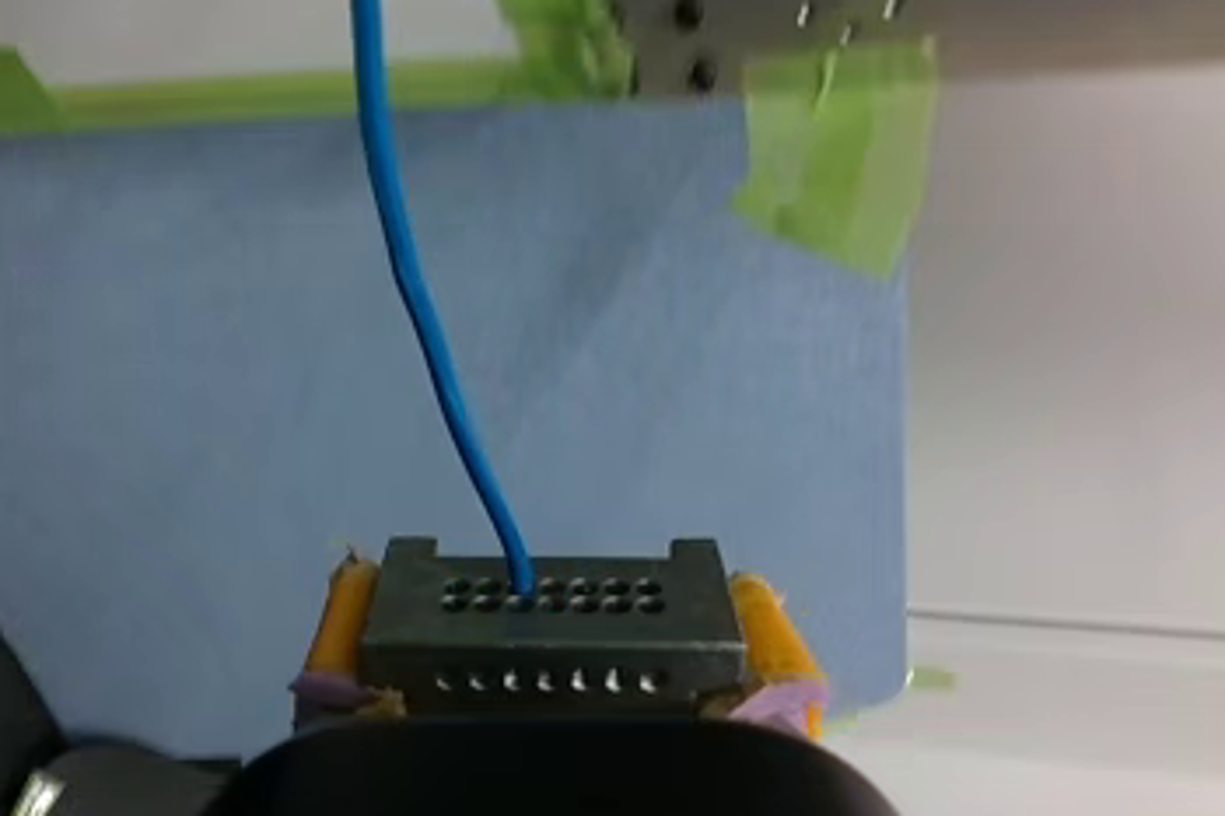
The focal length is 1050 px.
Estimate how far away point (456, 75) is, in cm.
45.1
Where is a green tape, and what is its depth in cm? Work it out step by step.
Pixel: (841, 103)
Opposite edges: (828, 252), (844, 50)
Size in pixels = sqrt((844 - 828)**2 + (252 - 50)**2) = 203 px
Real size ~ 7.5 cm
Distance = focal length * real size / size in pixels = 1050 * 7.5 / 203 = 38.8 cm
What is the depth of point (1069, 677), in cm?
84.8
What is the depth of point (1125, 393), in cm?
70.8
